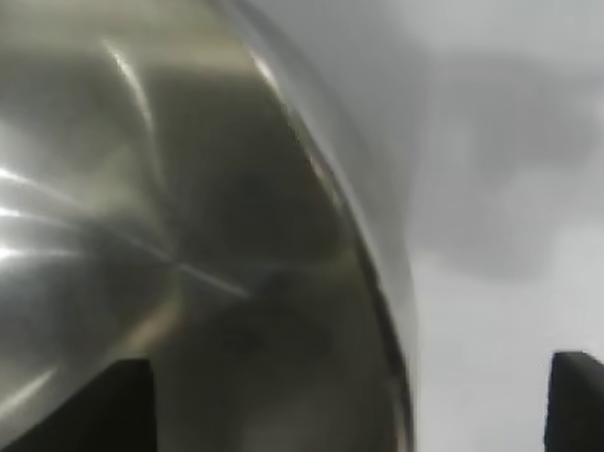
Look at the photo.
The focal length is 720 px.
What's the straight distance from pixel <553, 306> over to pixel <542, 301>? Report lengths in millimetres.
Roughly 3 mm in a straight line.
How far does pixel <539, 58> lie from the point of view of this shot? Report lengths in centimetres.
Estimated at 18.4 cm.
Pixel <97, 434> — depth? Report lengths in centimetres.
Close to 9.7 cm.
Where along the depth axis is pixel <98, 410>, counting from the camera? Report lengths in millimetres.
Depth: 101 mm.
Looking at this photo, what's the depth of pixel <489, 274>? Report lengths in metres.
0.202 m.
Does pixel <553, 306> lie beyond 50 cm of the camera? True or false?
False.
